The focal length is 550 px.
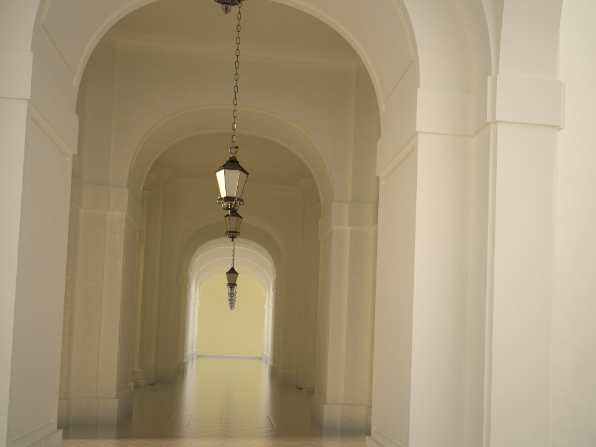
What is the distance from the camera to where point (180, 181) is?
59.7 ft

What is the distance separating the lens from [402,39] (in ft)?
19.7

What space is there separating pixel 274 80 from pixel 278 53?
1.52 feet

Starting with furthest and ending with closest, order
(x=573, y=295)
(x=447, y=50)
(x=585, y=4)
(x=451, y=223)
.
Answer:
1. (x=585, y=4)
2. (x=573, y=295)
3. (x=447, y=50)
4. (x=451, y=223)

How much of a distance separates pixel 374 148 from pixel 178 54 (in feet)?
12.5

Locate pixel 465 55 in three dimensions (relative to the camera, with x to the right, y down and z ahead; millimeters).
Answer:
(1640, -1609, 5707)

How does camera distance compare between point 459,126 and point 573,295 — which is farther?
point 573,295

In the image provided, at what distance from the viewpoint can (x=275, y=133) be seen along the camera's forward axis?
1106 centimetres

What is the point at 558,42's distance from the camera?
5.44 m

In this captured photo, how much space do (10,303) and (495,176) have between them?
4.45 meters

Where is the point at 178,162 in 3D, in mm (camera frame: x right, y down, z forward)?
(-3518, -1753, 16603)

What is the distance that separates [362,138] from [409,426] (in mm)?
6236

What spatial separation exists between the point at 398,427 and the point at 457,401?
66cm

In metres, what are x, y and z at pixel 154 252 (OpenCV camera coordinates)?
(-4.40, 0.89, 16.80)

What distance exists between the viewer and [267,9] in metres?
9.07

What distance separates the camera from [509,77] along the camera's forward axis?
523cm

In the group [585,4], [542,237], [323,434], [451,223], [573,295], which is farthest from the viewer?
[323,434]

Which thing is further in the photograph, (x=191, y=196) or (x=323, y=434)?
(x=191, y=196)

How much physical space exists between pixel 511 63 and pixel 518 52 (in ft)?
0.41

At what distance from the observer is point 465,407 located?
16.4 feet

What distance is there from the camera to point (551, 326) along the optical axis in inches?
191

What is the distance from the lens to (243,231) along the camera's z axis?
22.8 m

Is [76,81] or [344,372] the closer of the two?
[76,81]
